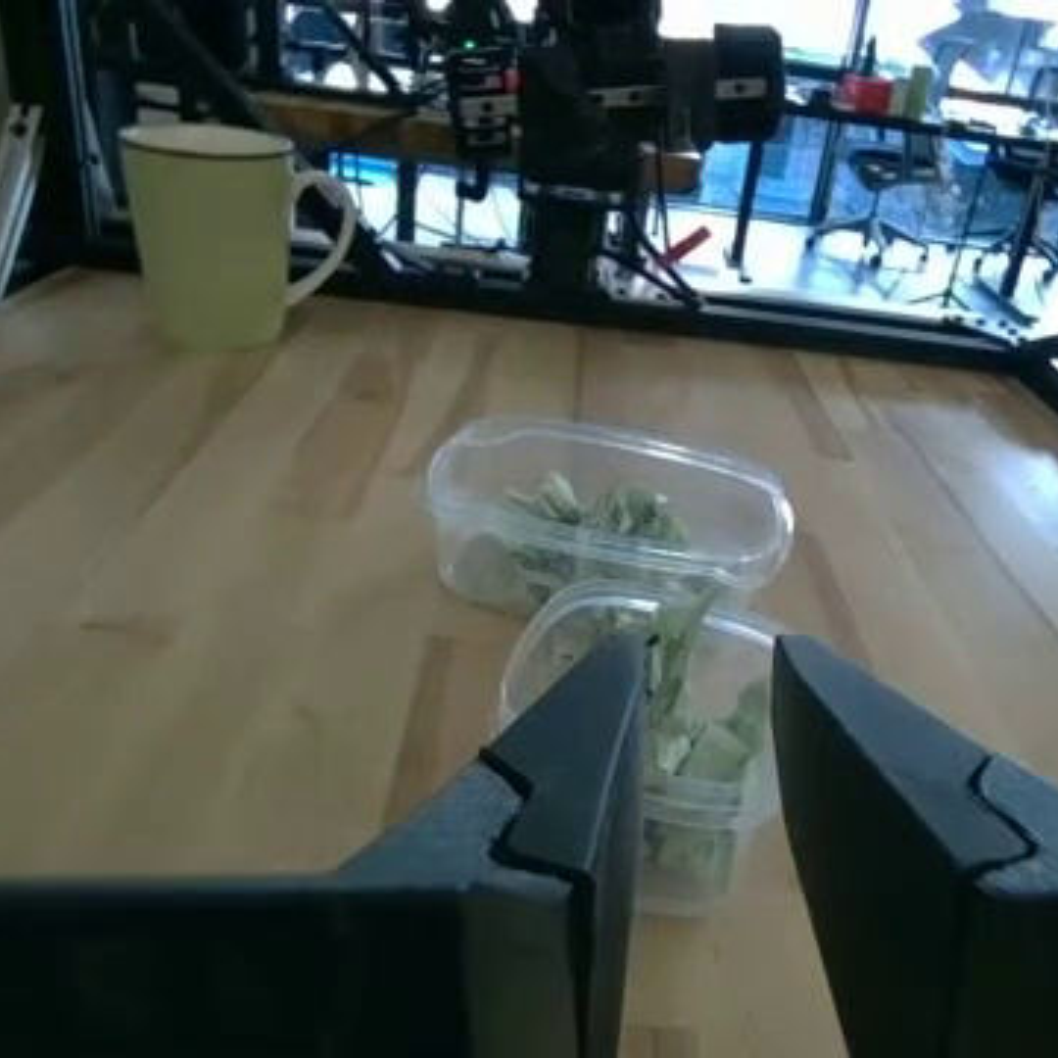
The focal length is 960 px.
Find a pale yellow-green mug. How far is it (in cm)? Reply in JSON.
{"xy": [216, 189], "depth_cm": 53.1}
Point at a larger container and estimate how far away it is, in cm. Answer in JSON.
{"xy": [515, 556], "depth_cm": 36.6}
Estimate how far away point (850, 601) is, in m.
0.426
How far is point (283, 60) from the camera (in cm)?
190.6
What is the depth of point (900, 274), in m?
4.244
